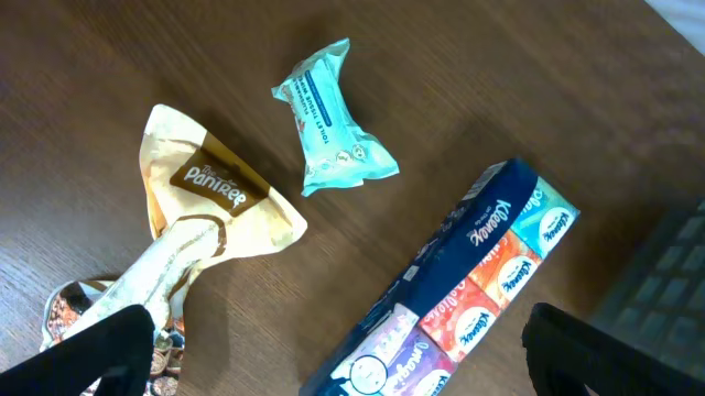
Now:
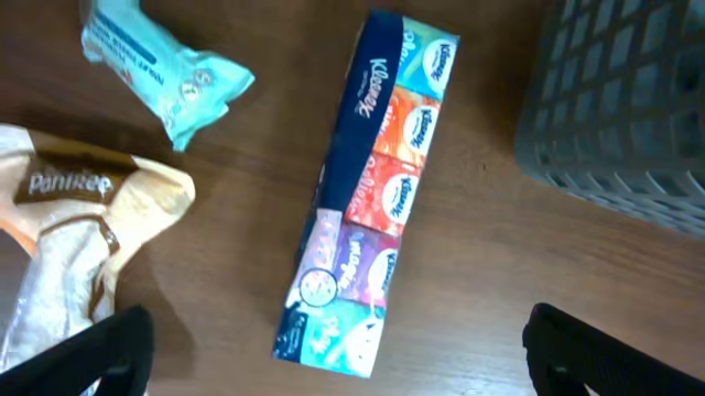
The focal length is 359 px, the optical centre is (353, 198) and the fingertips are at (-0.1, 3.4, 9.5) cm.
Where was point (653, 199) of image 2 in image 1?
out of view
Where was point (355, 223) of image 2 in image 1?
[425, 332]
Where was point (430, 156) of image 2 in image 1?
[513, 303]
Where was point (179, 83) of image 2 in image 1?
[339, 148]
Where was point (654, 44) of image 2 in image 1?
out of view
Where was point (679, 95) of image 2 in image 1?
out of view
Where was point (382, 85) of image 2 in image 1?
[499, 224]
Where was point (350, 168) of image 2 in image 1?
[442, 282]
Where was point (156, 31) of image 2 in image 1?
[343, 106]
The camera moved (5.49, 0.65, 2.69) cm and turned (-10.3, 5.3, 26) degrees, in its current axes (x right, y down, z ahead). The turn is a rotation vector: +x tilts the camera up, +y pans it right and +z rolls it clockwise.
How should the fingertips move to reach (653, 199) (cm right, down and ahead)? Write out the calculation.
Same point in image 1: out of view, so can't triangulate
Estimated depth ≈ 21.8 cm
Right of the camera ≈ 18.5 cm
Down from the camera ≈ 0.0 cm
Offset = (right, down, depth) − fingertips = (18.5, 0.0, 21.8) − (-0.1, 3.4, 9.5) = (18.6, -3.4, 12.3) cm
Between the fingers? no
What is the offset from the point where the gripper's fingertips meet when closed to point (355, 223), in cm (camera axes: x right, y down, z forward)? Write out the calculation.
Same point in image 1: (425, 332)
Lens distortion: small
Without the rotation = (425, 332) rotated by (10.3, -5.3, -26) degrees = (424, 228)
Disparity in x = 424 − 355 = 69 px
Pixels from centre = 424 − 353 = 71 px
Depth = (focal length × move right − pixels from centre × move ahead) ÷ disparity = (359 × 5.49 − 71 × 2.69) ÷ 69 = (1970.91 − 190.99) ÷ 69 = 1779.92 ÷ 69 = 25.8 cm
Right of the camera = (x − centre x) × depth ÷ focal length = (355 − 353) × 25.8 ÷ 359 = 0.1 cm
Down from the camera = (y − centre y) × depth ÷ focal length = (223 − 198) × 25.8 ÷ 359 = 1.8 cm
Offset = (right, down, depth) − fingertips = (0.1, 1.8, 25.8) − (-0.1, 3.4, 9.5) = (0.2, -1.6, 16.3) cm
Between the fingers? no
